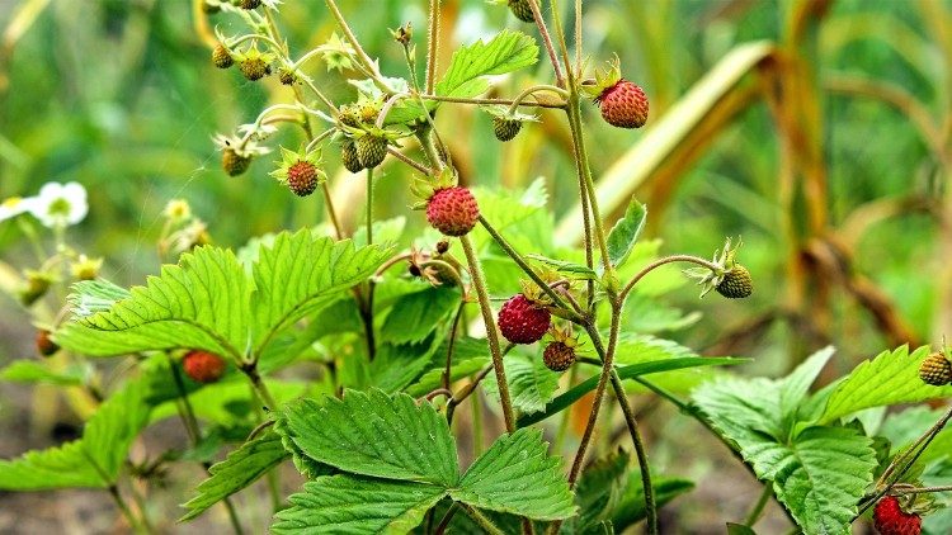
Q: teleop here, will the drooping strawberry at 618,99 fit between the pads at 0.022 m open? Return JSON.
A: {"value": true}
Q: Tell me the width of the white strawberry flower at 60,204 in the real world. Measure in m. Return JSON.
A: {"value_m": 0.018}
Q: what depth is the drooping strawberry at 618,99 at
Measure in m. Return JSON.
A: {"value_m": 0.362}
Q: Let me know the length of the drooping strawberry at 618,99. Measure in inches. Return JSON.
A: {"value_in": 0.6}
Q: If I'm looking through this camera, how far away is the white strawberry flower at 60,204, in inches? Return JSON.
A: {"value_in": 20.4}
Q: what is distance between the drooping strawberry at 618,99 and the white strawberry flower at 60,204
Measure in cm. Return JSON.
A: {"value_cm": 22.1}
